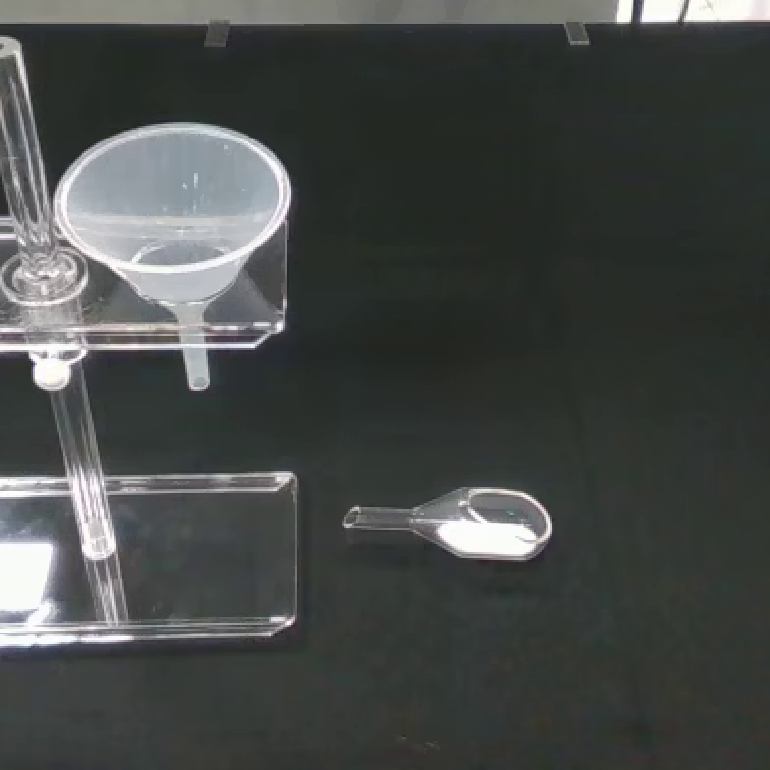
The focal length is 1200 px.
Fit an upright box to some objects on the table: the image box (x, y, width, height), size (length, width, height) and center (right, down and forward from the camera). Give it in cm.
clear glass scoop: [342, 487, 210, 75], [10.5, 2.9, 2.3], [3.2, 7.2, 62.2] cm

